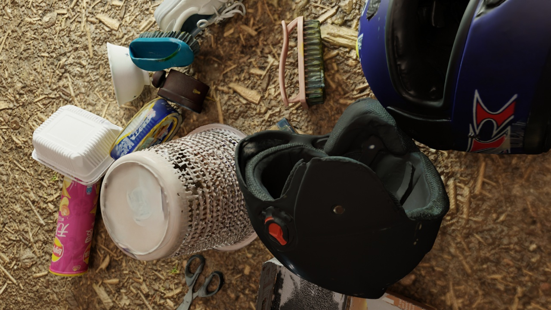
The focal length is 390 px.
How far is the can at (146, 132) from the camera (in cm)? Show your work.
Edge pixels: (170, 104), (114, 160)
True span across the line of sight ≈ 14.6 cm
Span in the image = √((170 − 114)² + (160 − 104)²) = 79 px
Depth = focal length × true span ÷ span in the image = 390 × 14.6 ÷ 79 = 72.1 cm
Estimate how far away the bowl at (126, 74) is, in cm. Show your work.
Edge pixels: (108, 42), (121, 105)
True span across the line of sight ≈ 12.2 cm
Span in the image = √((121 − 108)² + (105 − 42)²) = 64 px
Depth = focal length × true span ÷ span in the image = 390 × 12.2 ÷ 64 = 74.3 cm
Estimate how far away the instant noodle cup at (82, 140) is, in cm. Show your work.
Edge pixels: (39, 126), (113, 161)
True span across the line of sight ≈ 15.9 cm
Span in the image = √((113 − 39)² + (161 − 126)²) = 82 px
Depth = focal length × true span ÷ span in the image = 390 × 15.9 ÷ 82 = 75.6 cm
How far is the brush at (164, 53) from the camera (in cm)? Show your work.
Edge pixels: (129, 53), (199, 47)
True span across the line of sight ≈ 12.0 cm
Span in the image = √((199 − 129)² + (53 − 47)²) = 70 px
Depth = focal length × true span ÷ span in the image = 390 × 12.0 ÷ 70 = 66.9 cm
